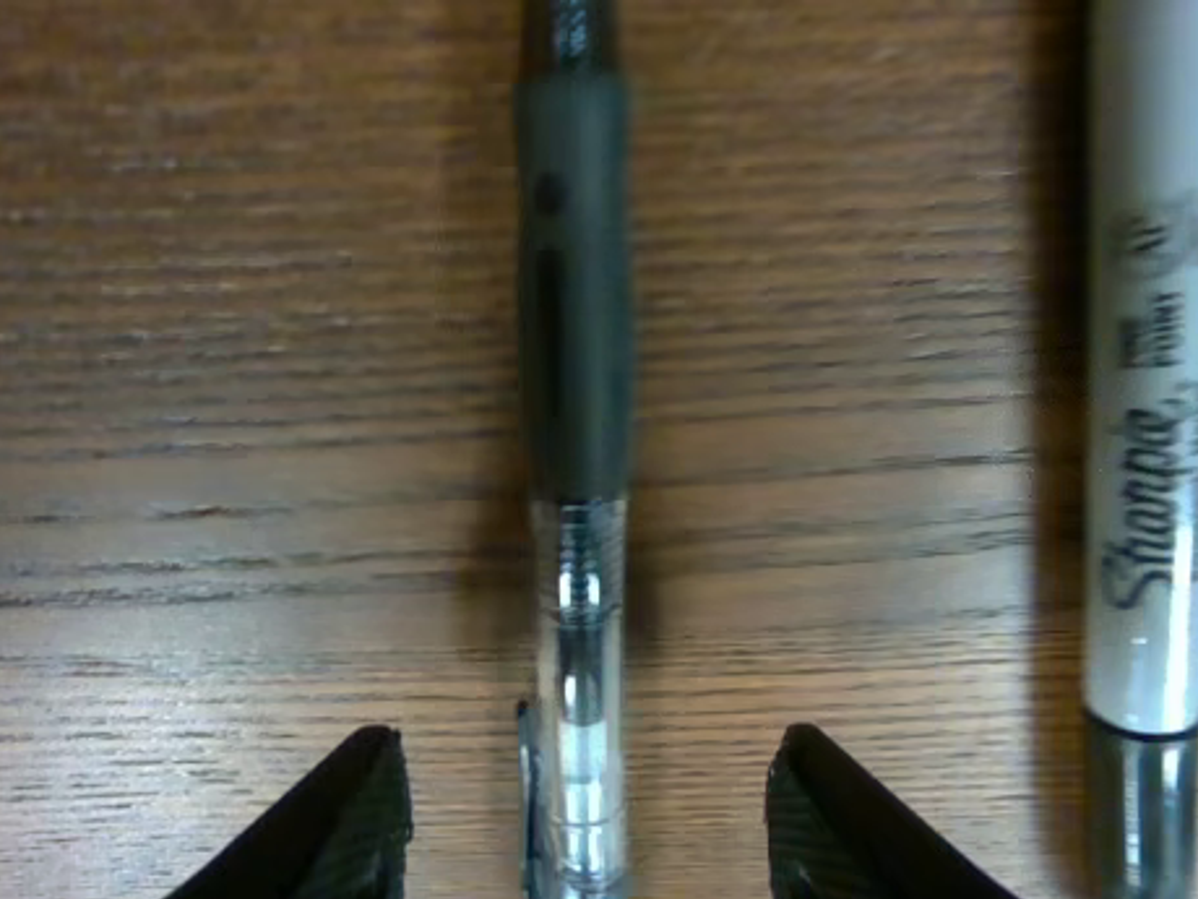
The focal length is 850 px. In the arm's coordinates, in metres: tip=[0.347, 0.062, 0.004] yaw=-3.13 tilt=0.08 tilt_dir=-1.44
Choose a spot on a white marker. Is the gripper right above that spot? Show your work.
White marker: at (1165, 40)
Spot straight below the gripper: (596, 722)
Error right in the image ≈ 0.050 m
Error up in the image ≈ 0.075 m
Image right, in the arm's axes = (cos(yaw), sin(yaw)) = (cos(-3.13), sin(-3.13)) = (-1.000, -0.012)
Image up, in the arm's axes = (-sin(yaw), cos(yaw)) = (0.012, -1.000)
Move = error right * image right + error up * image up = 0.050 * (-1.000, -0.012) + 0.075 * (0.012, -1.000) = (-0.049, -0.076) m
Target = tip + move = (0.347, 0.062) + (-0.049, -0.076) = (0.298, -0.014) m
Length of the move = sqrt((-0.049)^2 + (-0.076)^2) = 0.090 m
Lined up (within 0.02 m)? 0.090 >= 0.02, so no
